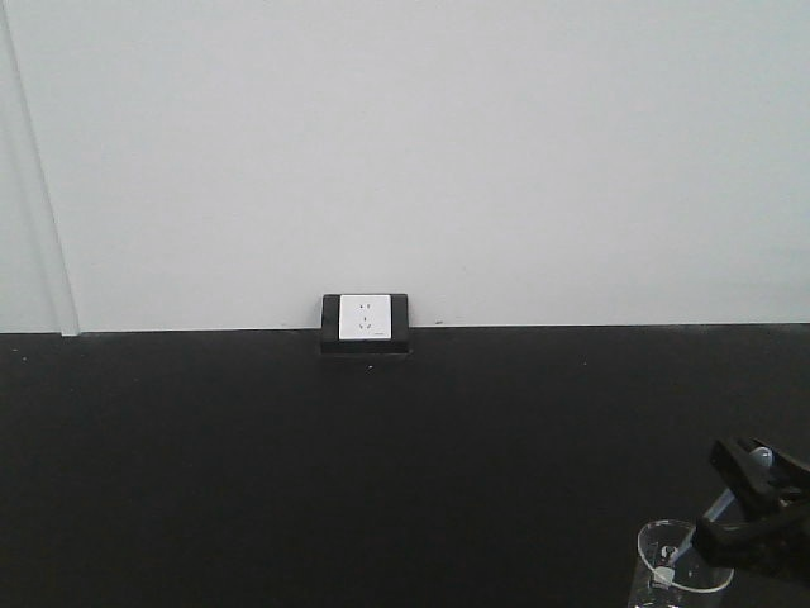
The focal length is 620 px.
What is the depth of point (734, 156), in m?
1.01
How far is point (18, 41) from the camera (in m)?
0.89
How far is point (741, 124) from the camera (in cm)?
98.6
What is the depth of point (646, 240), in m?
1.07
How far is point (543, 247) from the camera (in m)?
1.06
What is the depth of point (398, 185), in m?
1.00
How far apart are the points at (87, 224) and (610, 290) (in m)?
0.89
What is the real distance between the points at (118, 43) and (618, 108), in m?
0.76
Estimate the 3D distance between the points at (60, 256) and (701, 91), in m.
1.06
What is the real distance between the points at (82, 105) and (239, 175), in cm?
24.7
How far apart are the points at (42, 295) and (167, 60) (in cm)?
46.3
